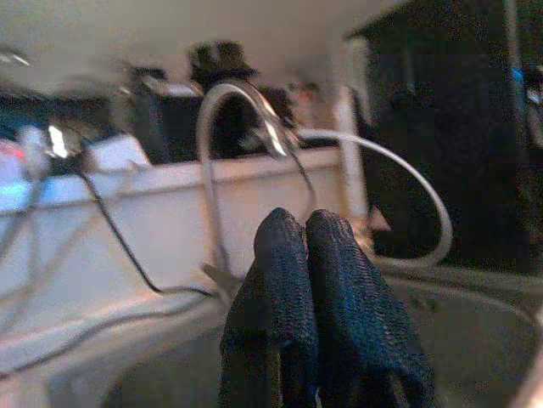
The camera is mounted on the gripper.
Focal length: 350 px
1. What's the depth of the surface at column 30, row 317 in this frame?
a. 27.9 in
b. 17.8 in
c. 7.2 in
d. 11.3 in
b.
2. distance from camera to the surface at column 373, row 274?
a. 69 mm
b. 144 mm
a.
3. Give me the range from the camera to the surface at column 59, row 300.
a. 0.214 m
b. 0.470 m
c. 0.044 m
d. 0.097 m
b.
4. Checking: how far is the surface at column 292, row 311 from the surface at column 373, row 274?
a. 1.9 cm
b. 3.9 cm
a.
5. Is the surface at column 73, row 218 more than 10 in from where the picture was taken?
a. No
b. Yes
b.
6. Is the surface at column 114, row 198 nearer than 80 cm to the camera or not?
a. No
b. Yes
b.
